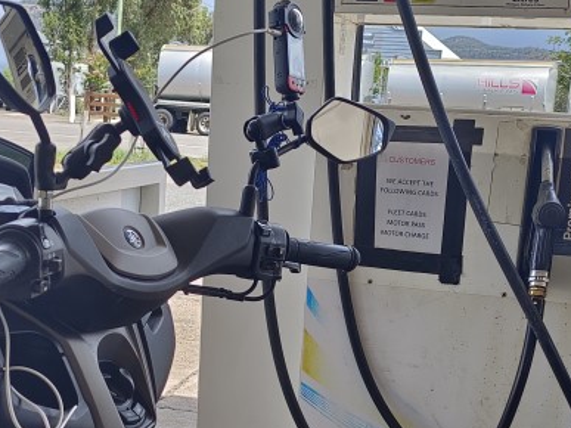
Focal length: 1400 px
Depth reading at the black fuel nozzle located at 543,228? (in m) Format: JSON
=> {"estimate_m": 2.68}
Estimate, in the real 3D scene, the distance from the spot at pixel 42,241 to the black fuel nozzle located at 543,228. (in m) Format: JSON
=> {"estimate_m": 1.33}
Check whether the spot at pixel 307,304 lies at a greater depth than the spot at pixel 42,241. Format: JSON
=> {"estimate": true}
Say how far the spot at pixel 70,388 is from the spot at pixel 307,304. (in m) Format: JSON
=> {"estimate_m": 1.33}
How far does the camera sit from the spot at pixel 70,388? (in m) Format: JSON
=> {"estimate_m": 1.80}
